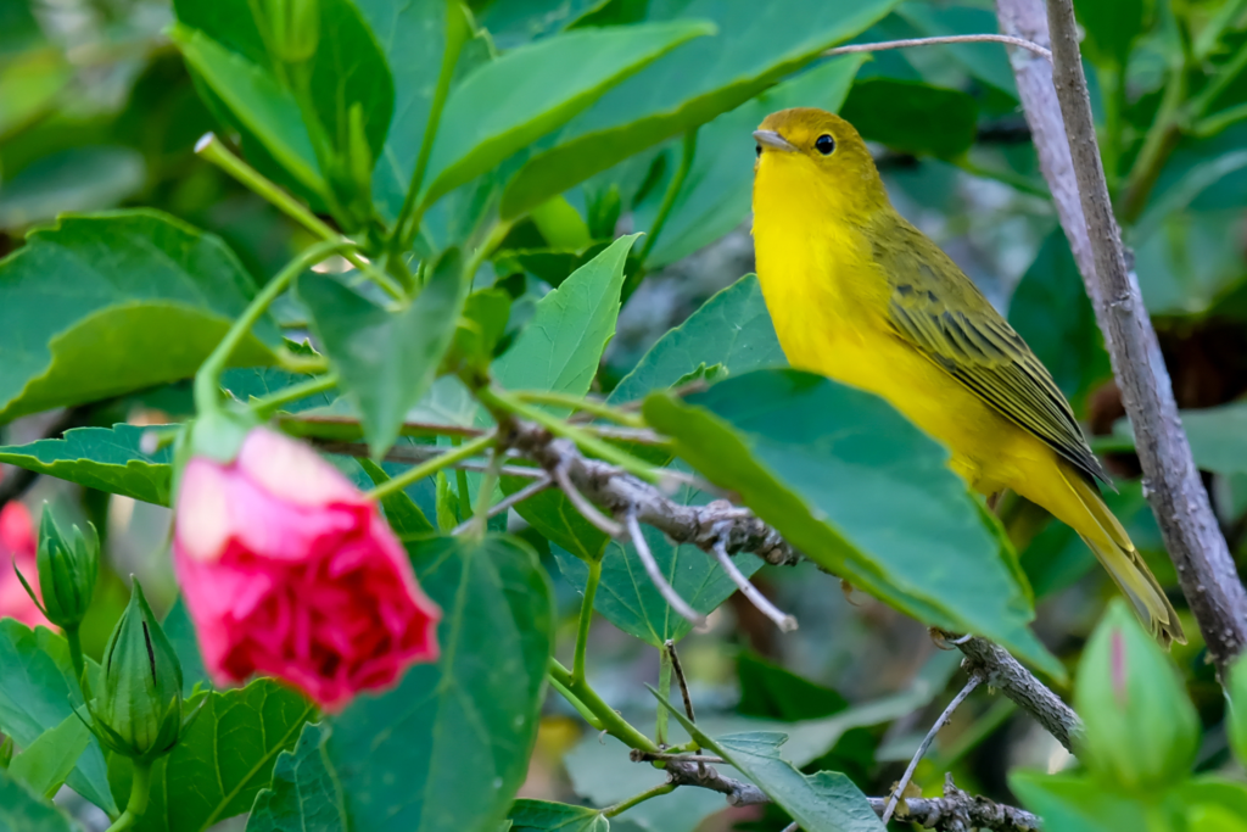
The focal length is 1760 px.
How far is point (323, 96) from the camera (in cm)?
31.6
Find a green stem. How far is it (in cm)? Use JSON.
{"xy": [430, 134], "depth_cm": 30.2}
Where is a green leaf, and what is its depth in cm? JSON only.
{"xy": [854, 498], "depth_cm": 28.8}
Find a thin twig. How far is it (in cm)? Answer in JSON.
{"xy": [943, 40], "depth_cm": 39.5}
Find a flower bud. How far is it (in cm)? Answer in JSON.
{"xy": [1134, 709], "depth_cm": 26.8}
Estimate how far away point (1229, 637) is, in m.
0.44
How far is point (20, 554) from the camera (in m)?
0.56
